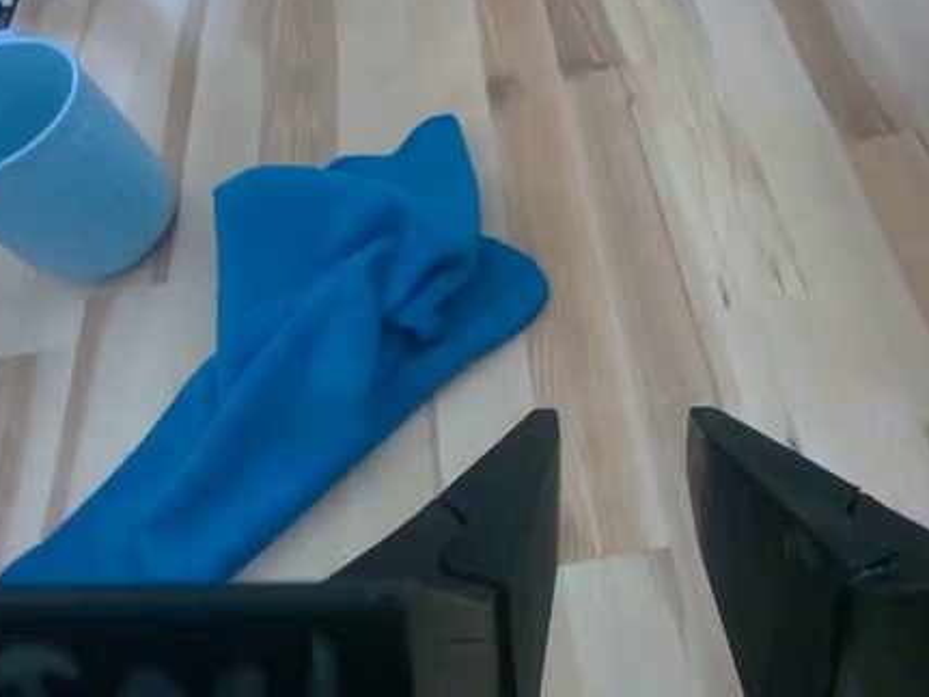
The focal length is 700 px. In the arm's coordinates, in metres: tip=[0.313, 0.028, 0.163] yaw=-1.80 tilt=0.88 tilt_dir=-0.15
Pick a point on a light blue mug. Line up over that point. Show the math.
Light blue mug: at (16, 167)
Going straight down, the gripper lands at: (628, 594)
Gap right in the picture ≈ -0.246 m
Gap up in the picture ≈ 0.155 m
Picture right, in the arm's axes = (cos(yaw), sin(yaw)) = (cos(-1.80), sin(-1.80)) = (-0.227, -0.974)
Picture up, in the arm's axes = (-sin(yaw), cos(yaw)) = (0.974, -0.227)
Move = gap right × picture right + gap up × picture up = -0.246 × (-0.227, -0.974) + 0.155 × (0.974, -0.227) = (0.207, 0.204) m
Target = tip + move = (0.313, 0.028) + (0.207, 0.204) = (0.520, 0.232) m
Distance to move = √(0.207² + 0.204²) = 0.291 m
Lined up before the move (within 0.02 m)? 0.291 ≥ 0.02, so no
